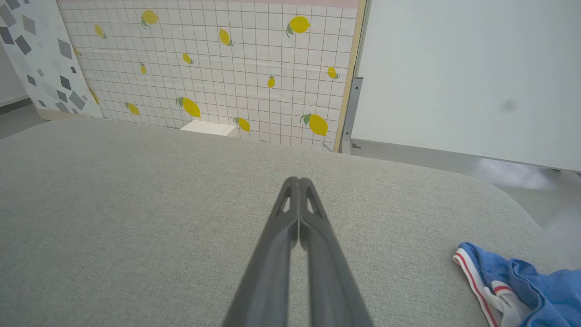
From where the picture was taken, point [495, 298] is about 20.0 cm away.
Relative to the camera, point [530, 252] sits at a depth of 27.4 cm.
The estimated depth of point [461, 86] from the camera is 90.8 cm.
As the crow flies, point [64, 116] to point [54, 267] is 159.3 cm.
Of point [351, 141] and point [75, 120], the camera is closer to point [75, 120].
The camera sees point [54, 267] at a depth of 22.5 cm.
